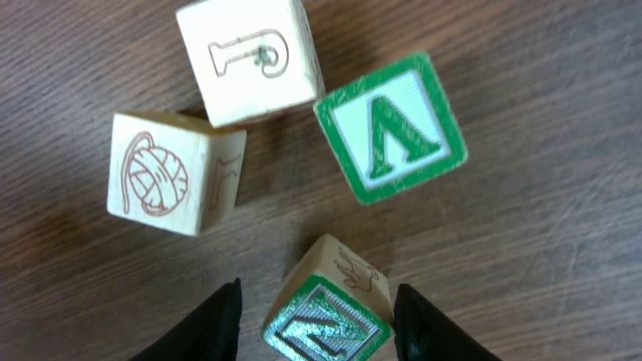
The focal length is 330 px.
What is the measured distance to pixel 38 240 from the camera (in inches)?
5.35

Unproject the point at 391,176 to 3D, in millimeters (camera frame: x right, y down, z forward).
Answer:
(18, -1, 81)

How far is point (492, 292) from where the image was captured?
11.6cm

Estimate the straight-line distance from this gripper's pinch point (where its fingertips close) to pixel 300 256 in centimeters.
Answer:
2.8

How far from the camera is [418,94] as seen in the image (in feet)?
0.251

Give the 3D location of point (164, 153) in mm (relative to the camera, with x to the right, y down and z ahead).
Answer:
(-42, -7, 88)

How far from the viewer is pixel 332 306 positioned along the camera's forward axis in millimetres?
92

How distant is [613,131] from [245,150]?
0.119 meters

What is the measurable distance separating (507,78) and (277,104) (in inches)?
2.88

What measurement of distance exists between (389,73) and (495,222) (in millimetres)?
68

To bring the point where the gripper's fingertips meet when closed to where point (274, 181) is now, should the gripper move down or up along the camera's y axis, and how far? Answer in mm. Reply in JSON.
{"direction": "up", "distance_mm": 34}

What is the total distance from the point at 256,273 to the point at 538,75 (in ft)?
0.385

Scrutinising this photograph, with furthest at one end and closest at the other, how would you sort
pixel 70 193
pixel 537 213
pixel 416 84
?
1. pixel 70 193
2. pixel 537 213
3. pixel 416 84

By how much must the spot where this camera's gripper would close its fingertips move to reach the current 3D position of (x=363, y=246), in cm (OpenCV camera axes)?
(1.7, -1.1, 2.3)

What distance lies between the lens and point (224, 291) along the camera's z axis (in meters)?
0.084

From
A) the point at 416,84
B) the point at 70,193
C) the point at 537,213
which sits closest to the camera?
the point at 416,84

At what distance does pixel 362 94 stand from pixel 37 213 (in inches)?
5.60

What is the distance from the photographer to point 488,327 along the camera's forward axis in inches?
4.67

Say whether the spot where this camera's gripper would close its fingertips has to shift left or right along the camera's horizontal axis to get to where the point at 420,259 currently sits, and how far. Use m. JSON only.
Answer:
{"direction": "right", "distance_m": 0.037}

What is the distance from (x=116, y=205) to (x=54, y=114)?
6.1 cm

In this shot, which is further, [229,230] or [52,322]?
[52,322]

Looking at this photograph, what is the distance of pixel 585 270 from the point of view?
4.33 inches

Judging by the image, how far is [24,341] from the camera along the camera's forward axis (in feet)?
0.485

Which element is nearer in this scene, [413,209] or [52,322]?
[413,209]

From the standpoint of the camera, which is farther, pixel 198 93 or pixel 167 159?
pixel 198 93

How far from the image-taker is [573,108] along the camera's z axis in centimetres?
10.0

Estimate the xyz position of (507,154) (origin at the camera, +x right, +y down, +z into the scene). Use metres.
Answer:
(0.062, -0.008, 0.105)
